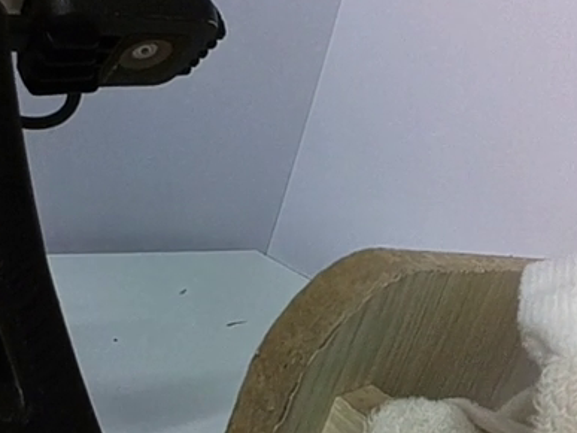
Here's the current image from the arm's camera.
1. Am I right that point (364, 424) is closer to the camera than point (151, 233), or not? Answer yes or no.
Yes.
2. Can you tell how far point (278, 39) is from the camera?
It's 588 millimetres away.
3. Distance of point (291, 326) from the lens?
That's 92 millimetres.
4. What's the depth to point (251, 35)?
About 555 millimetres.
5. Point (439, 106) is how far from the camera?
568 millimetres.
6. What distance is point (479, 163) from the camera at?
It's roughly 537 millimetres from the lens.
